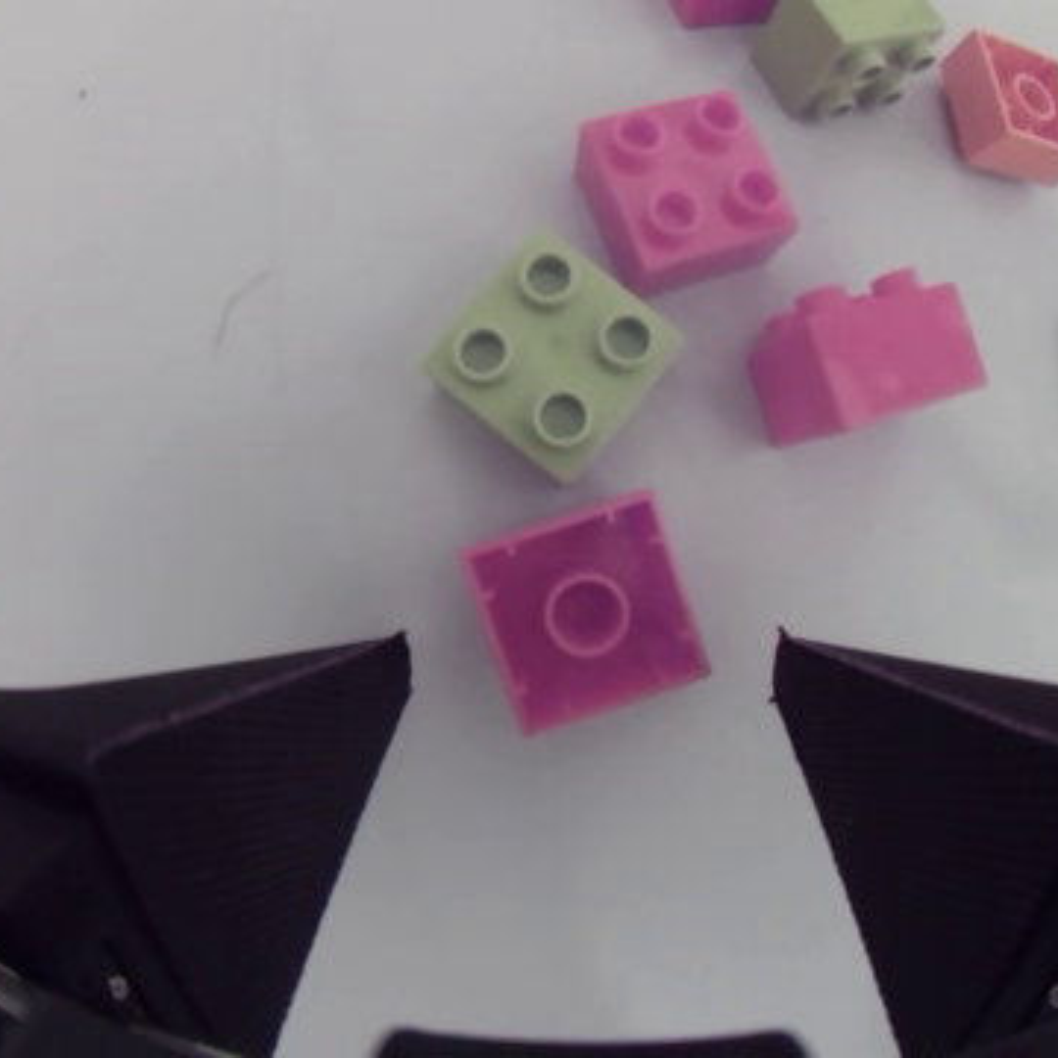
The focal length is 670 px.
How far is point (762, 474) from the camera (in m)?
0.13
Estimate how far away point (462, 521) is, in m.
0.12
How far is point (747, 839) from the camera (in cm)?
12.5
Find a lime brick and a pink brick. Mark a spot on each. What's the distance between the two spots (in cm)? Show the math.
Lime brick: pixel (551, 354), depth ≈ 10.4 cm
Pink brick: pixel (583, 606), depth ≈ 10.4 cm
Gap in the image plane ≈ 4.0 cm
Depth gap = 10.4 - 10.4 = 0.0 cm
Total distance = √(gap in the image plane² + depth gap²) = √(4.0² + 0.0²) = 4.0 cm
